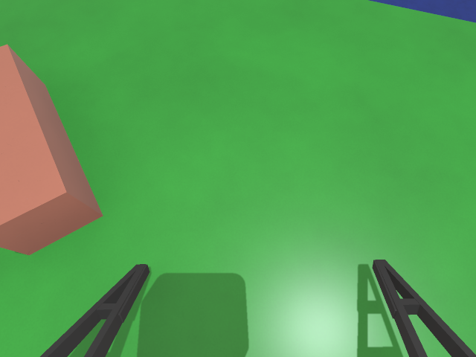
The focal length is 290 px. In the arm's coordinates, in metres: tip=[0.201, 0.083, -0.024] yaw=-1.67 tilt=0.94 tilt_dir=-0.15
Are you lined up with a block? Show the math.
Block: pixel (16, 158)
Going straight down, the gripper lands at: (260, 269)
Gap right in the picture ≈ -0.107 m
Gap up in the picture ≈ 0.044 m
Picture right, in the arm's axes = (cos(yaw), sin(yaw)) = (cos(-1.67), sin(-1.67)) = (-0.099, -0.995)
Picture up, in the arm's axes = (-sin(yaw), cos(yaw)) = (0.995, -0.099)
Move = gap right × picture right + gap up × picture up = -0.107 × (-0.099, -0.995) + 0.044 × (0.995, -0.099) = (0.054, 0.102) m
Goal = tip + move = (0.201, 0.083) + (0.054, 0.102) = (0.255, 0.185) m
Length of the move = √(0.054² + 0.102²) = 0.115 m
Lined up (within 0.02 m)? 0.115 ≥ 0.02, so no
